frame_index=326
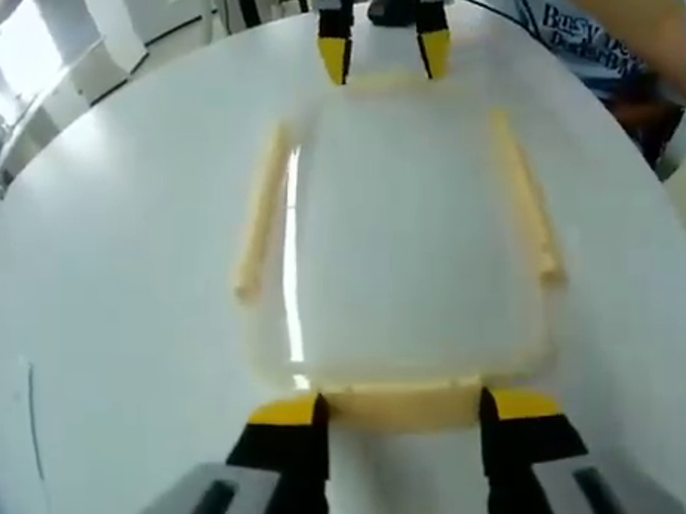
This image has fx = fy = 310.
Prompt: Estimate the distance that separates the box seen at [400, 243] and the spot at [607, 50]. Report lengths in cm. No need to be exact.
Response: 56cm

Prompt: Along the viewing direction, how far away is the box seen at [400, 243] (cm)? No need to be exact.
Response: 15cm

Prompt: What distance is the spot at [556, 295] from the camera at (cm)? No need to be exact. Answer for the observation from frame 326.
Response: 12cm

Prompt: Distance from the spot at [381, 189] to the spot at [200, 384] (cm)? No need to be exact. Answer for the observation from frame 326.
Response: 14cm

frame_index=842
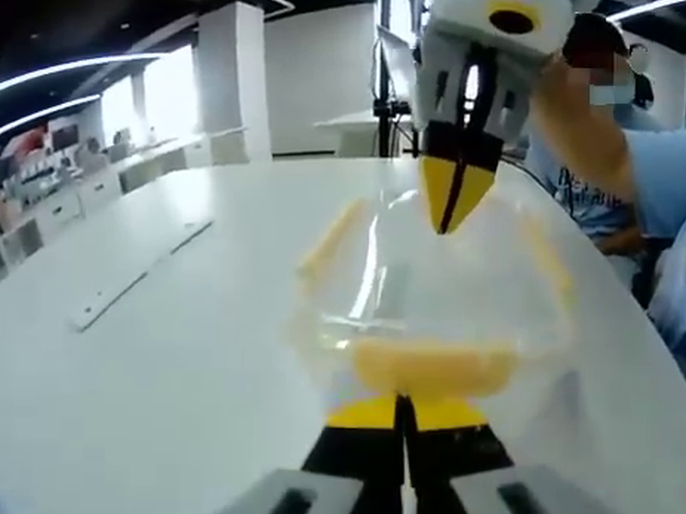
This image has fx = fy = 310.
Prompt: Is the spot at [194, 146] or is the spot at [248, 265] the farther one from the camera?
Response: the spot at [194, 146]

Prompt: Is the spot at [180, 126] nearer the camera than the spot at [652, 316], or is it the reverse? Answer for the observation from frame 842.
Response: the spot at [652, 316]

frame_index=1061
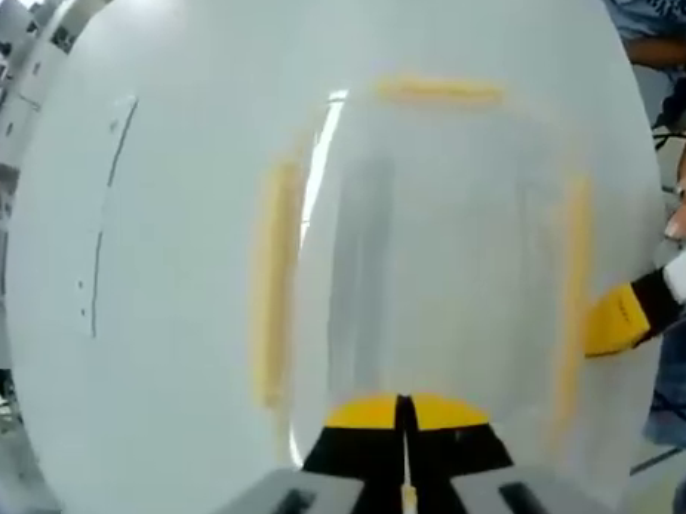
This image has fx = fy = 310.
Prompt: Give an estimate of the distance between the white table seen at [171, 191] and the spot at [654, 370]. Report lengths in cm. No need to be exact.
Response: 46cm

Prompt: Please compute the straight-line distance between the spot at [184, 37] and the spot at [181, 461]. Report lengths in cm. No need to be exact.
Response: 50cm

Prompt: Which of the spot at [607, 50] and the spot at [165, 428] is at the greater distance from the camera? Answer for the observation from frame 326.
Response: the spot at [607, 50]

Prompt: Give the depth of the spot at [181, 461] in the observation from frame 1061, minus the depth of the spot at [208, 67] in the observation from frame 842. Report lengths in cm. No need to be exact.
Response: -346cm

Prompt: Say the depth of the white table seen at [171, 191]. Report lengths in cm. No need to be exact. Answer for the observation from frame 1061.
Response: 26cm

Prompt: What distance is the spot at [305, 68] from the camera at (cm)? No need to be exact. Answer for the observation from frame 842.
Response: 442cm

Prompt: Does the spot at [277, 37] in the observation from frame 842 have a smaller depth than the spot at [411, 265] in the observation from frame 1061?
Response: no

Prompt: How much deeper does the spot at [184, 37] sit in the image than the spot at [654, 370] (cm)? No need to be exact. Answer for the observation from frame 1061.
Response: 16cm

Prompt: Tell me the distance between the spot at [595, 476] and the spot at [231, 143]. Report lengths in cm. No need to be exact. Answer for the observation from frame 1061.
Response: 43cm

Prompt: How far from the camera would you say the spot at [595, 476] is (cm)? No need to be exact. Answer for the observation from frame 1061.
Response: 15cm

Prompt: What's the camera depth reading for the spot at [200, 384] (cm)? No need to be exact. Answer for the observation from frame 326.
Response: 14cm

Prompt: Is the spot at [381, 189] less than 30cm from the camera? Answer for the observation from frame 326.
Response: yes

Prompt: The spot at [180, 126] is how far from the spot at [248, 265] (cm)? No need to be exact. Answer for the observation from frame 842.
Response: 569cm

